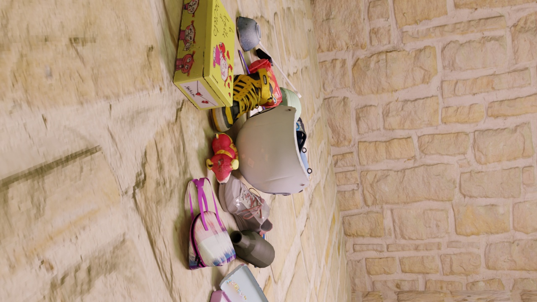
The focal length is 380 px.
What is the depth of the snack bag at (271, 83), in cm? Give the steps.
Edge pixels: (258, 59), (273, 107)
True span parallel to the image plane ≈ 16.2 cm
Apparent span = √((273 - 258)² + (107 - 59)²) = 50 px
Distance from the camera = focal length · true span / apparent span = 380 · 16.2 / 50 = 123.1 cm
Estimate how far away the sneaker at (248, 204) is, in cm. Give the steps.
Edge pixels: (221, 183), (263, 235)
True span parallel to the image plane ≈ 16.3 cm
Apparent span = √((263 - 221)² + (235 - 183)²) = 67 px
Distance from the camera = focal length · true span / apparent span = 380 · 16.3 / 67 = 92.4 cm
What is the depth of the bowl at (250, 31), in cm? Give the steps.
Edge pixels: (243, 16), (249, 51)
True span parallel to the image plane ≈ 10.6 cm
Apparent span = √((249 - 243)² + (51 - 16)²) = 36 px
Distance from the camera = focal length · true span / apparent span = 380 · 10.6 / 36 = 111.9 cm
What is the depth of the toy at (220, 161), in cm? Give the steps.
Edge pixels: (222, 132), (222, 183)
True span parallel to the image plane ≈ 11.4 cm
Apparent span = 183 - 132 = 51 px
Distance from the camera = focal length · true span / apparent span = 380 · 11.4 / 51 = 84.9 cm
